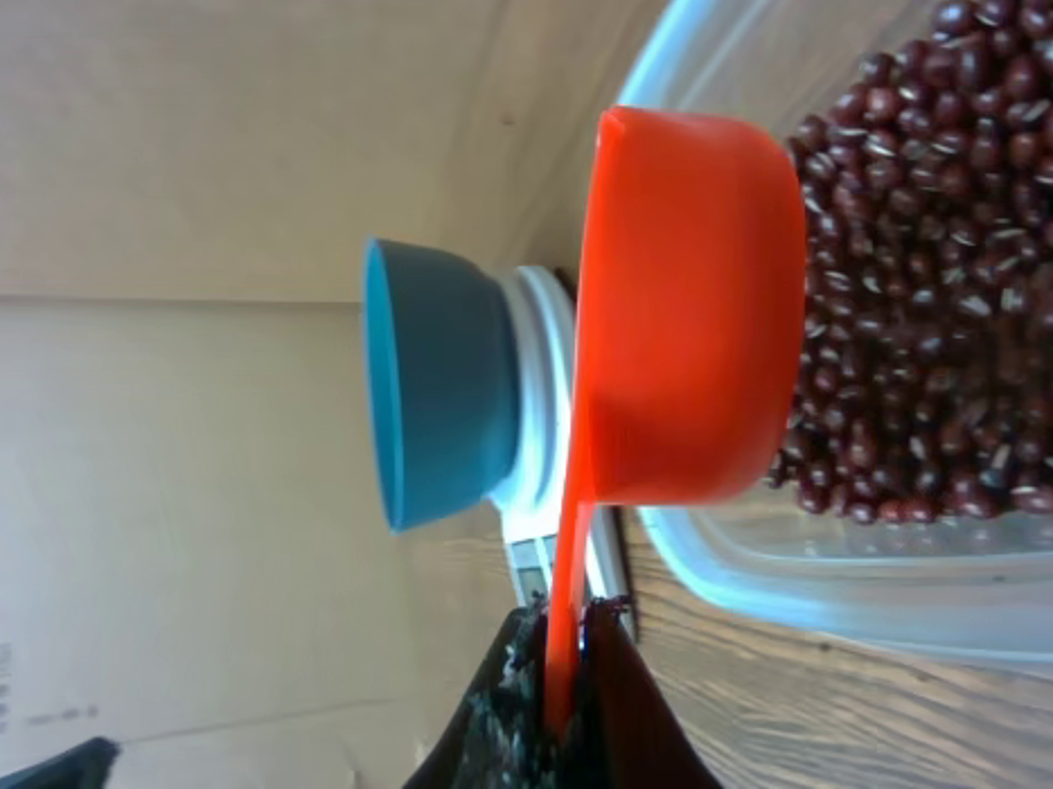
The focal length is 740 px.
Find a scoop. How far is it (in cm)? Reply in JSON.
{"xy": [691, 269], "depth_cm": 8.8}
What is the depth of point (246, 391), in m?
1.131
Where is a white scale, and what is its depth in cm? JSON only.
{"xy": [526, 497], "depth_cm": 39.9}
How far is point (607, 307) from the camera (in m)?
0.088
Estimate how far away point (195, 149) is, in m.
0.673
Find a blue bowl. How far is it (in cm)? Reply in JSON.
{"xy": [436, 307], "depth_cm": 35.6}
